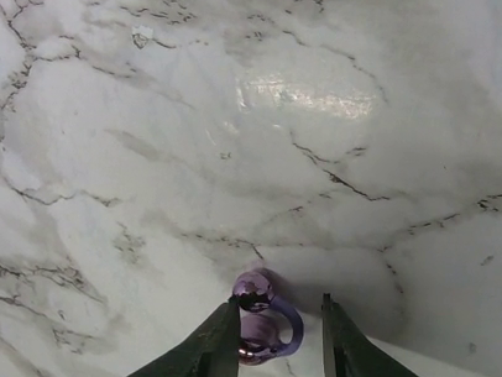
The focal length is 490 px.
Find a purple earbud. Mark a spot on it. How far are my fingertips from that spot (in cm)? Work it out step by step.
Where the fingertips would meet: at (280, 312), depth ≈ 14.9 cm
Purple earbud: at (262, 345), depth ≈ 15.4 cm
Ahead = object depth − fingertip depth = 15.4 − 14.9 = 0.5 cm
Right of the fingertips ≈ -0.6 cm
Down from the fingertips ≈ 1.1 cm
Total distance = √(ahead² + right² + down²) = √(0.5² + (-0.6)² + 1.1²) = 1.3 cm
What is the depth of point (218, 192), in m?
0.146
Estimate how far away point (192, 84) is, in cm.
13.1
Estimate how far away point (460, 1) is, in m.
0.096
